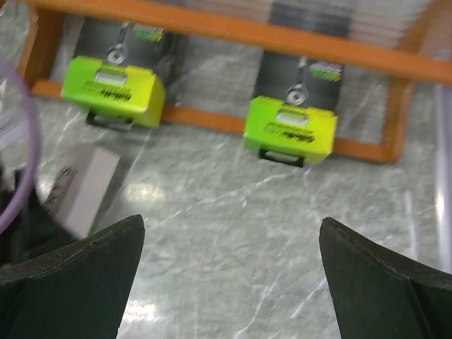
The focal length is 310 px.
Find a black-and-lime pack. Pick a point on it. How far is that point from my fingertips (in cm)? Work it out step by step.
Where the fingertips would meet: pixel (229, 224), depth ~ 14.9 cm
Black-and-lime pack: pixel (123, 62), depth ~ 34.2 cm
Ahead = object depth - fingertip depth = 34.2 - 14.9 = 19.3 cm
Right of the fingertips ~ -12.6 cm
Down from the fingertips ~ -15.7 cm
Total distance = sqrt(ahead**2 + right**2 + down**2) = sqrt(19.3**2 + (-12.6)**2 + (-15.7)**2) = 27.9 cm
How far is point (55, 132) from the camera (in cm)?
40.9
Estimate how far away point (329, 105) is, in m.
0.343
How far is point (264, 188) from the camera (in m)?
0.408
